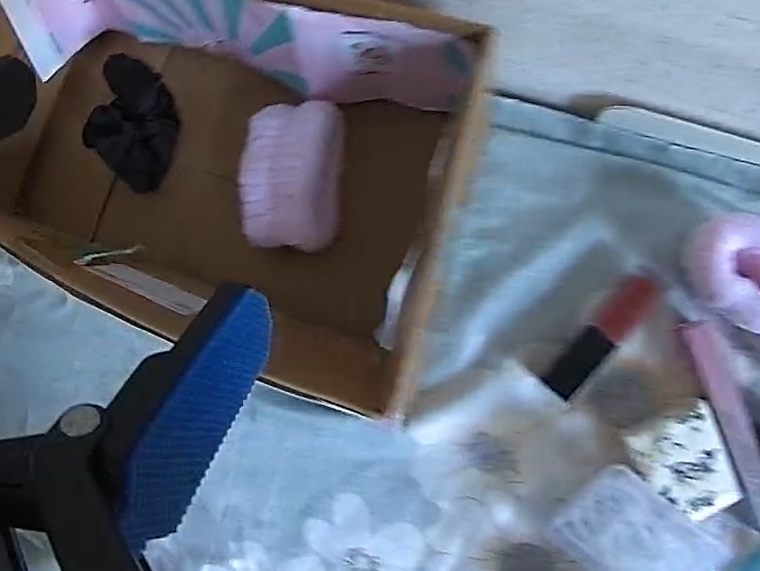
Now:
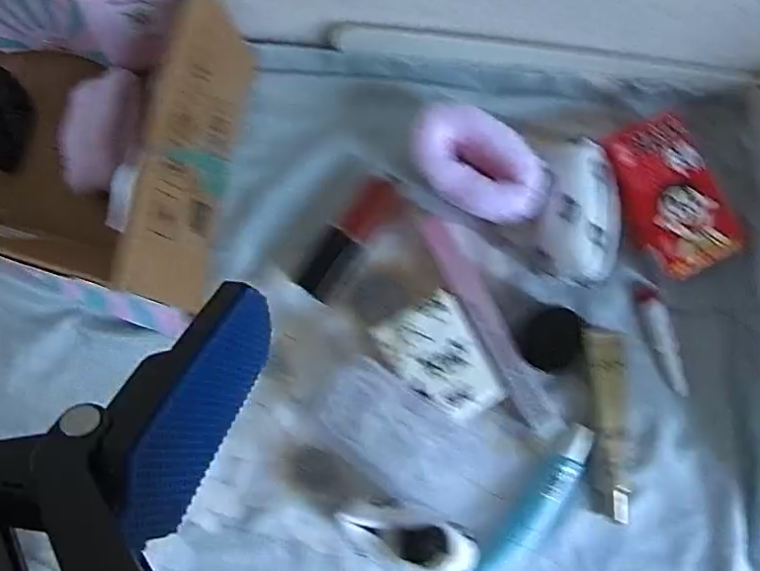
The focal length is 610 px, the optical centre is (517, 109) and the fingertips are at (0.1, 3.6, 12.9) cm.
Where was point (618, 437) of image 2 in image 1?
out of view
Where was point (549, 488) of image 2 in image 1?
out of view
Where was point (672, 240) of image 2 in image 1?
out of view
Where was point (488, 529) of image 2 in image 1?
out of view
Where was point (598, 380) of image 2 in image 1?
out of view
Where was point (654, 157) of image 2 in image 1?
out of view
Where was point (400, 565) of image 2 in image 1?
out of view
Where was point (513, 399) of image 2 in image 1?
[747, 503]
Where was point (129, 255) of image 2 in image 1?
[400, 380]
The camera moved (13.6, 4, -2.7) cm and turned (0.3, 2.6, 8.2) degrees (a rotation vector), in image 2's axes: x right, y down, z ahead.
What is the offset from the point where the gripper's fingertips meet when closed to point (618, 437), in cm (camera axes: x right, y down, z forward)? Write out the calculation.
Match in image 1: out of view, so can't triangulate
Depth ~ 28.2 cm
Right of the camera ~ 5.2 cm
Down from the camera ~ 17.1 cm
From the fingertips = (right, down, depth) - fingertips = (5.2, 17.1, 28.2) - (0.1, 3.6, 12.9) = (5.1, 13.5, 15.3) cm
Between the fingers? no
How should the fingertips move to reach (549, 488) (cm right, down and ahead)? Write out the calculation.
Match in image 1: out of view, so can't triangulate
Depth ~ 27.2 cm
Right of the camera ~ 1.7 cm
Down from the camera ~ 19.7 cm
From the fingertips = (right, down, depth) - fingertips = (1.7, 19.7, 27.2) - (0.1, 3.6, 12.9) = (1.6, 16.1, 14.3) cm
Between the fingers? no
